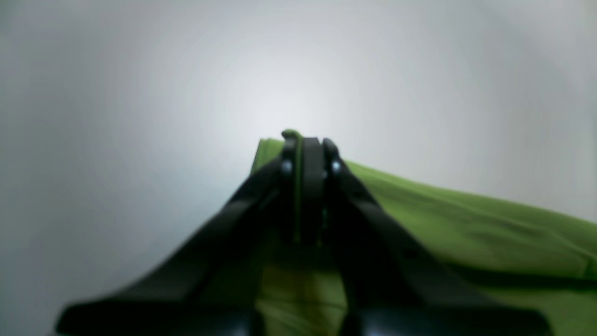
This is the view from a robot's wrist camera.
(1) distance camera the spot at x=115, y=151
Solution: 15.3 cm
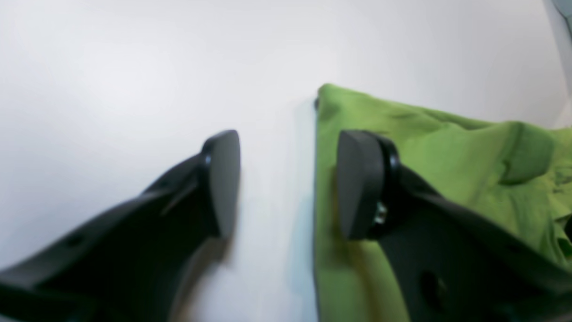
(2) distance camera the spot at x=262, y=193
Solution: 13.3 cm
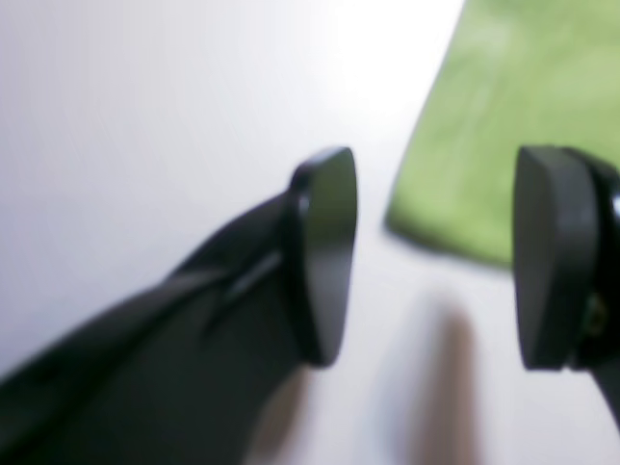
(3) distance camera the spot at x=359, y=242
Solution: 15.6 cm
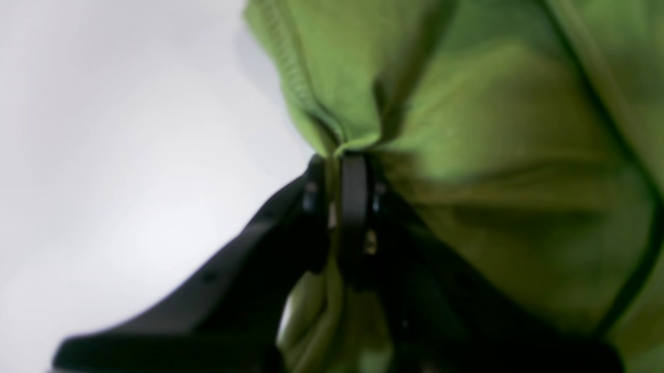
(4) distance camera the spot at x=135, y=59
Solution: 10.8 cm
